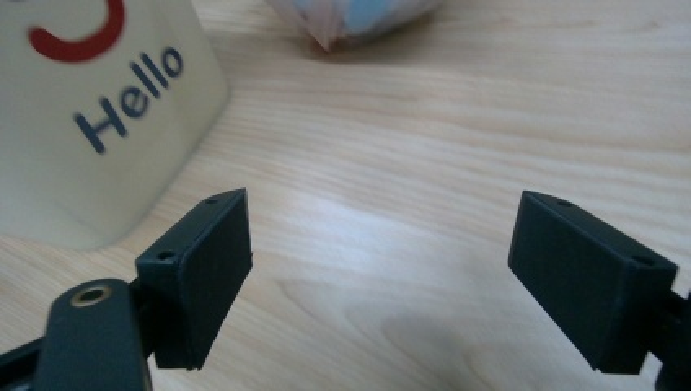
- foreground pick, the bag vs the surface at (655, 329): The surface at (655, 329).
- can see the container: Y.
